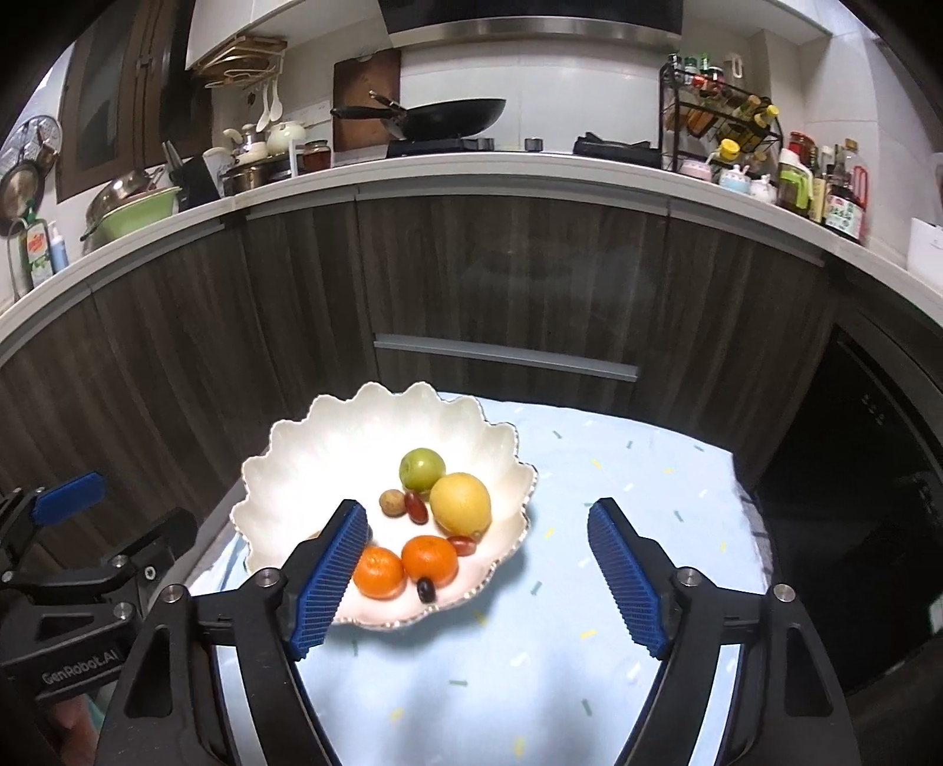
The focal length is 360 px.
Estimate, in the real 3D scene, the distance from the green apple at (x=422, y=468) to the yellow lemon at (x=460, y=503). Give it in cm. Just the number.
6.0
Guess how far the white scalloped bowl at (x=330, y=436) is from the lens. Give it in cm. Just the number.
39.6
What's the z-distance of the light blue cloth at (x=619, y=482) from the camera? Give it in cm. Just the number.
38.7
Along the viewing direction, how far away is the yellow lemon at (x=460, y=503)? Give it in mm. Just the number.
310
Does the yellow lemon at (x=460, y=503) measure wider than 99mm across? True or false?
False
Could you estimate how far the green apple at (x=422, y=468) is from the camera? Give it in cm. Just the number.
34.8
